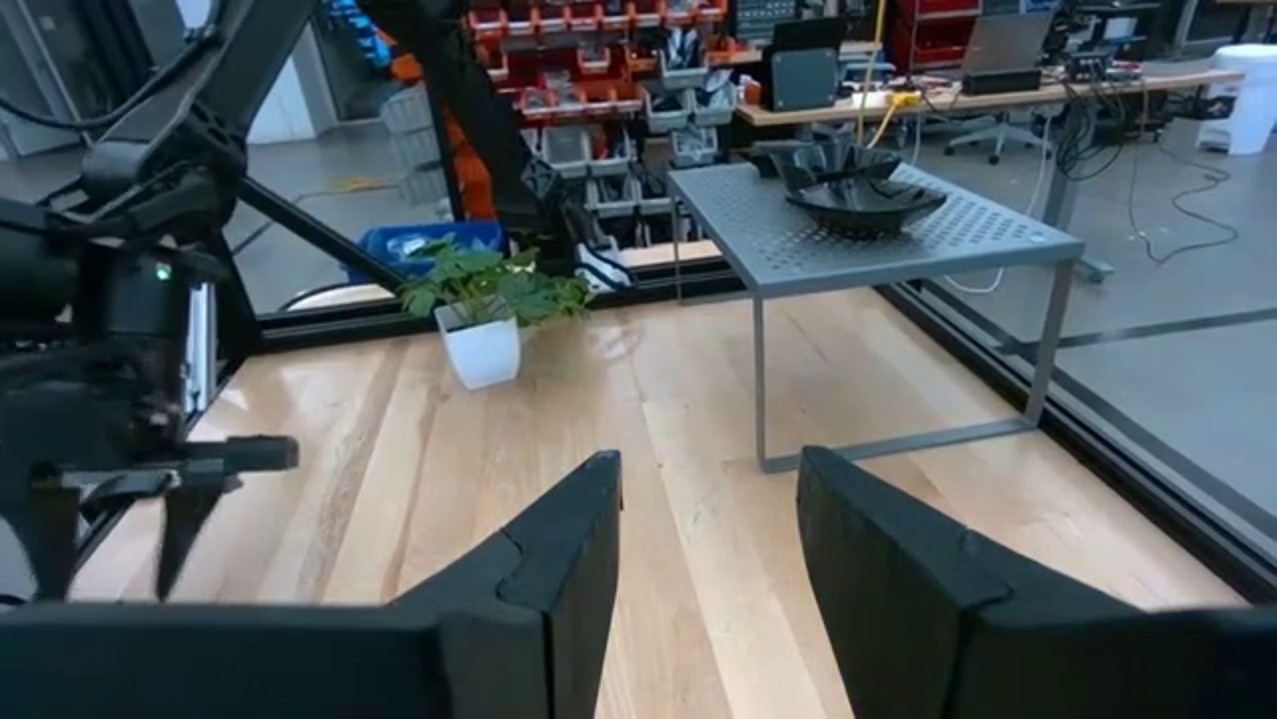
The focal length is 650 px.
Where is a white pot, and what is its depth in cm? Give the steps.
Location: (485, 352)
Edge pixels: (447, 351), (518, 331)
Apparent size = sqrt((518 - 447)^2 + (351 - 331)^2) = 74 px
True size ≈ 6.7 cm
Depth = focal length * true size / apparent size = 650 * 6.7 / 74 = 58.9 cm
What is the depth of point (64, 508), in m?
0.35
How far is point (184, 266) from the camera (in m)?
0.39
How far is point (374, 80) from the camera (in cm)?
494.2
